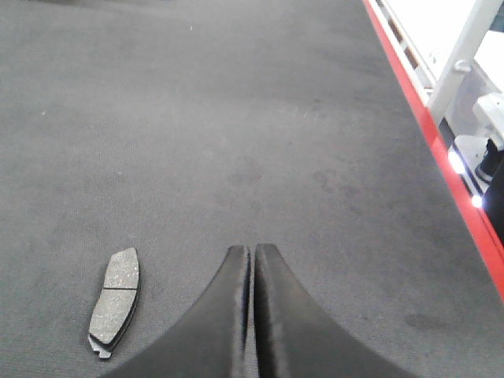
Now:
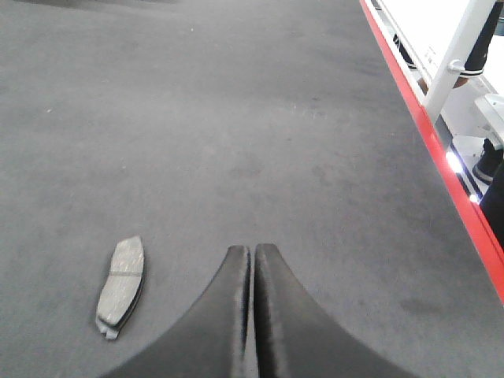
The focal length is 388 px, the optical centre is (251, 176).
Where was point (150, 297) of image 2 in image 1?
[145, 312]
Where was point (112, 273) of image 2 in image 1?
[105, 288]
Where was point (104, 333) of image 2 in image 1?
[97, 352]
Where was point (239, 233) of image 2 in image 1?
[238, 243]
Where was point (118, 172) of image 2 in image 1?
[113, 179]
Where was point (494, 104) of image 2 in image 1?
[497, 104]
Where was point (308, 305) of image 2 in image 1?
on the gripper
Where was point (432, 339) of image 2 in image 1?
[439, 356]
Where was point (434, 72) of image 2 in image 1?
[439, 73]
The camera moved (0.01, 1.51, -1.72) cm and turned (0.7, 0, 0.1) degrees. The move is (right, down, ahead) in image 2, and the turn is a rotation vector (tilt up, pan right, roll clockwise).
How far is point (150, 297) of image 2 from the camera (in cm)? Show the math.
In image 1: (145, 312)
Lens distortion: small
With the camera's turn undone = (145, 312) rotated by (-0.7, 0, -0.1) degrees = (145, 318)
Disparity in y = 318 - 297 = 21 px
Pixels from centre = 318 - 176 = 142 px
Depth = (focal length × move down - pixels from centre × move ahead) / disparity = (388 × 1.51 - 142 × (-1.72)) / 21 = (585.88 - (-244.24)) / 21 = 830.12 / 21 = 39.5 cm
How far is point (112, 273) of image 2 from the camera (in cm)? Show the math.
In image 1: (105, 288)
Lens distortion: small
With the camera's turn undone = (105, 288) rotated by (-0.7, 0, -0.1) degrees = (105, 293)
Disparity in y = 293 - 273 = 20 px
Pixels from centre = 293 - 176 = 117 px
Depth = (focal length × move down - pixels from centre × move ahead) / disparity = (388 × 1.51 - 117 × (-1.72)) / 20 = (585.88 - (-201.24)) / 20 = 787.12 / 20 = 39.4 cm
